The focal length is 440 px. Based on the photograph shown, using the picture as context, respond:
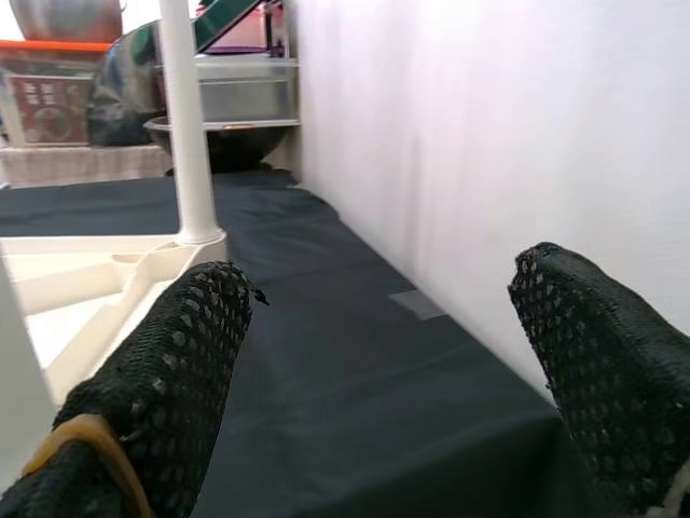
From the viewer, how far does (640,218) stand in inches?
10.42

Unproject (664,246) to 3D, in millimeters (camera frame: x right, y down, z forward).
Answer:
(187, -5, 253)

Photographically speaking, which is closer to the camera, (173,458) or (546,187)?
(173,458)

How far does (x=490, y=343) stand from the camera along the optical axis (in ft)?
1.31

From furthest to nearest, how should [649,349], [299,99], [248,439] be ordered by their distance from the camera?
[299,99] > [248,439] > [649,349]

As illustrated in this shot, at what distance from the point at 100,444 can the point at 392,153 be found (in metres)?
0.54

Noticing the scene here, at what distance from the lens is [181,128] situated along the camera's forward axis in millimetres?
417

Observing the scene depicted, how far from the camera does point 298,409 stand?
299mm

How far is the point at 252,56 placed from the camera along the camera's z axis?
3.240 ft

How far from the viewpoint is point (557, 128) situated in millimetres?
317

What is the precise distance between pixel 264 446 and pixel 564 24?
1.141 feet

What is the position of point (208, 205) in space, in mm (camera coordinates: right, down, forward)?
(-144, -53, 466)

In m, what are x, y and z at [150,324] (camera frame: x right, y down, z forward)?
(-0.031, 0.011, 0.069)

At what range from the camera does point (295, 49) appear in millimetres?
959

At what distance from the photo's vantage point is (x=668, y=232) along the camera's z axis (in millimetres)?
250

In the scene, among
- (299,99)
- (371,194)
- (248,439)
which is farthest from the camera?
(299,99)

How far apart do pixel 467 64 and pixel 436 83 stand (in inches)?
2.20

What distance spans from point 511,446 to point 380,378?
0.331 ft

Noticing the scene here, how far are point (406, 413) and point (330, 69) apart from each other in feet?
2.17

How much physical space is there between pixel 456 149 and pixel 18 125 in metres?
1.36

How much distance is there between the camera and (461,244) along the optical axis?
43.3 centimetres

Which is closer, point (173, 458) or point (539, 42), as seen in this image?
point (173, 458)

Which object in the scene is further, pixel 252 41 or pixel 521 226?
pixel 252 41
